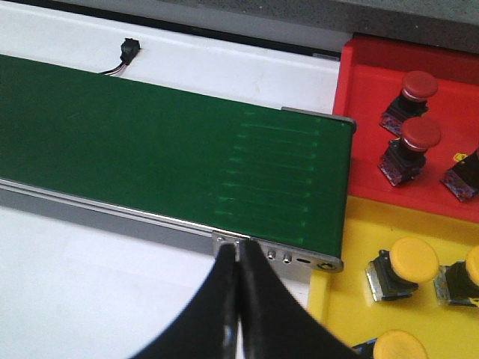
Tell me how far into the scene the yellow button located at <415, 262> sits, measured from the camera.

Estimated at 29.3 cm.

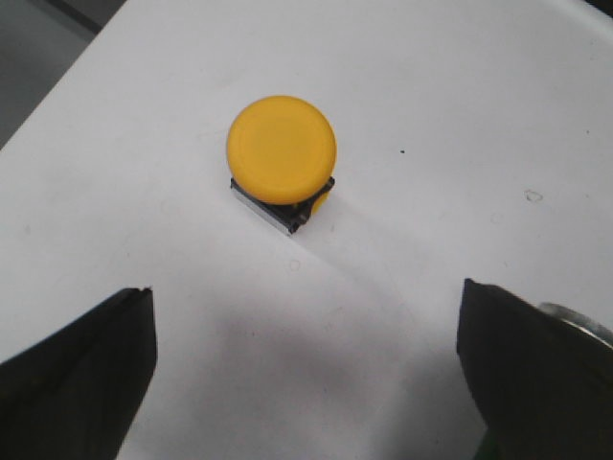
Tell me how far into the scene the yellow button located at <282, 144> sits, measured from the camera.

Estimated at 16.2 cm.

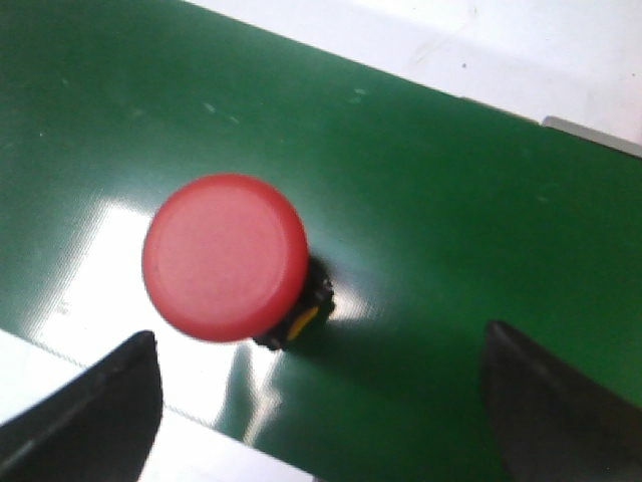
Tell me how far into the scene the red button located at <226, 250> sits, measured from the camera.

Estimated at 10.6 cm.

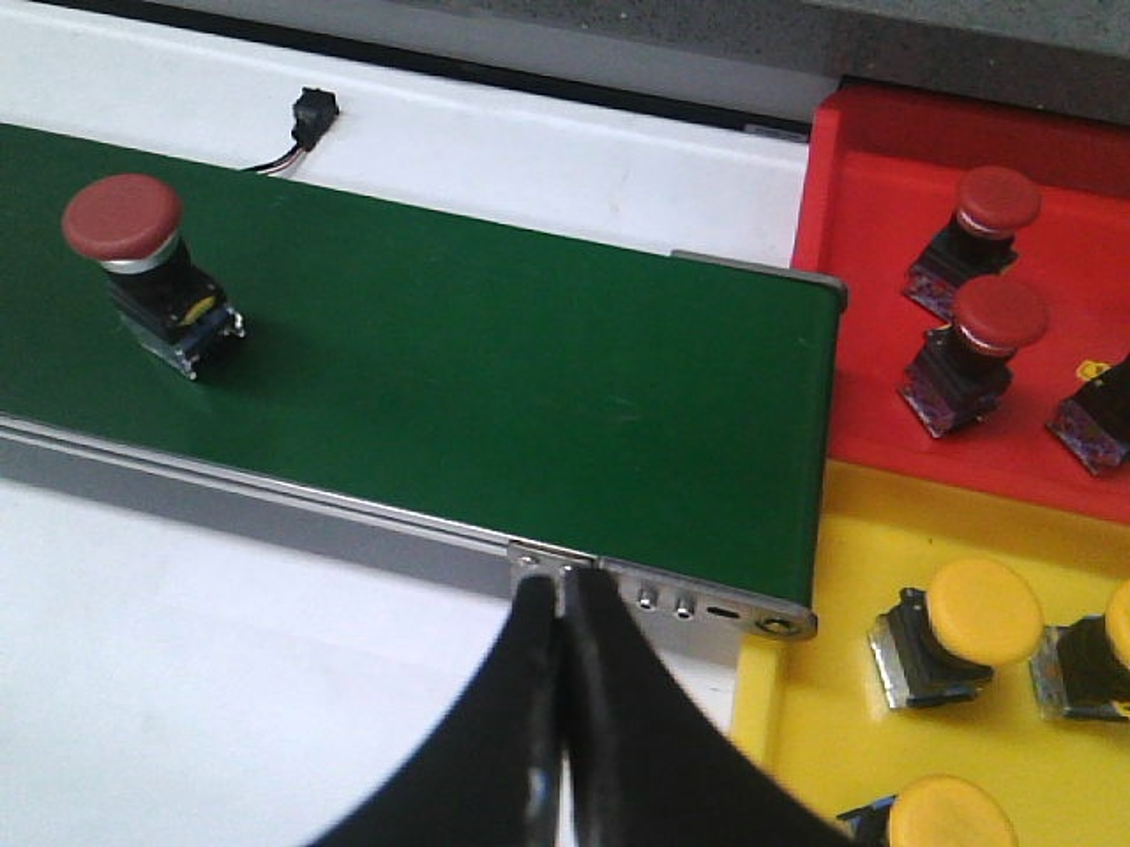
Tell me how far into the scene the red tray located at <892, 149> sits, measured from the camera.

Estimated at 51.0 cm.

